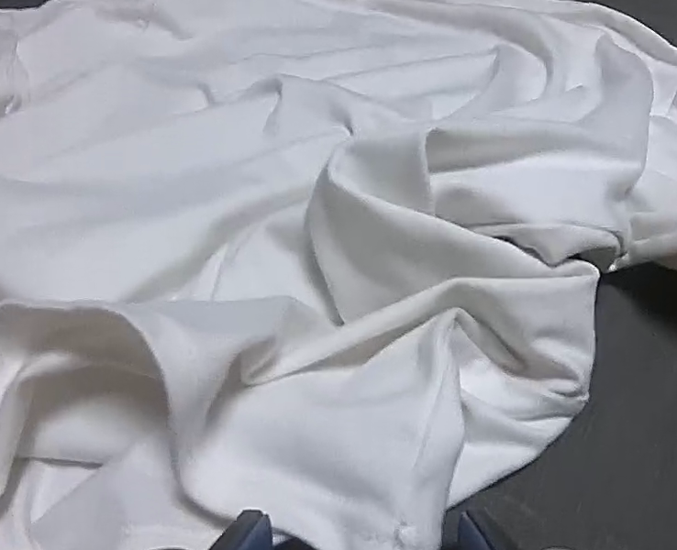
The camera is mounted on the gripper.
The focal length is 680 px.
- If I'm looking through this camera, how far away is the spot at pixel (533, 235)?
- About 0.201 meters.
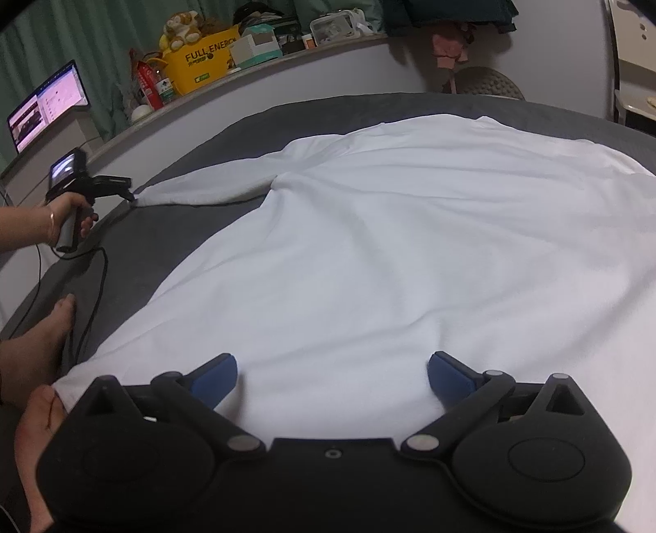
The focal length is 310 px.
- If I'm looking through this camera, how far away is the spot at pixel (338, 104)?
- About 0.564 meters.
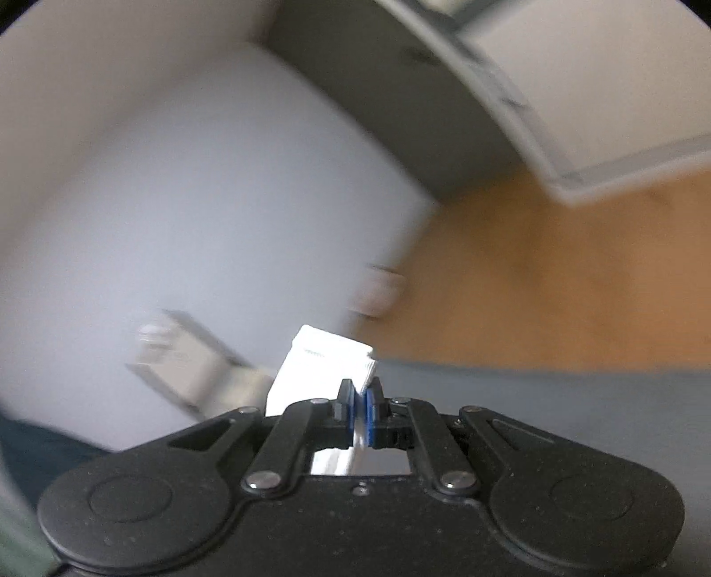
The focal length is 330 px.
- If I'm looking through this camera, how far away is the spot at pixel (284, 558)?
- About 0.041 meters.
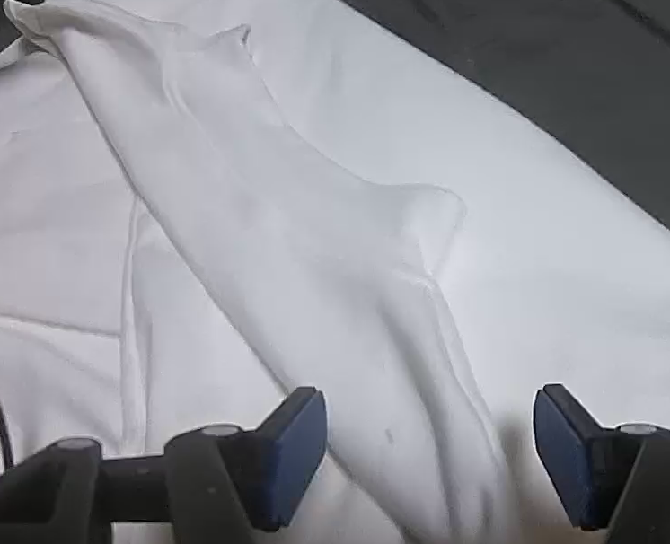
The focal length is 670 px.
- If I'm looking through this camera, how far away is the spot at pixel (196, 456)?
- About 0.094 meters.
